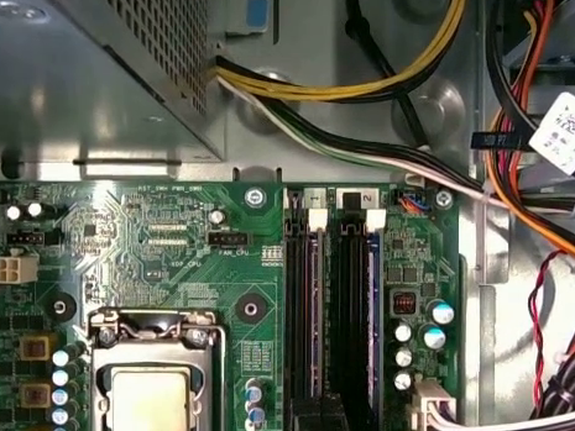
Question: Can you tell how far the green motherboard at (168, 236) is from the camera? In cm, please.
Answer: 19.0 centimetres

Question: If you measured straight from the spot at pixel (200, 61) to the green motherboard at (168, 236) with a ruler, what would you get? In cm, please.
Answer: 7.0 centimetres

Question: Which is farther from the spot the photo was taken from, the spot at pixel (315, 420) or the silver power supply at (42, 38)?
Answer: the spot at pixel (315, 420)

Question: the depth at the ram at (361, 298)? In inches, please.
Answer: 7.0 inches

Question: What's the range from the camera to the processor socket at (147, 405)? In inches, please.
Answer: 7.1 inches

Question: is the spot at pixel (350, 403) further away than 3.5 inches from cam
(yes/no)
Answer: yes

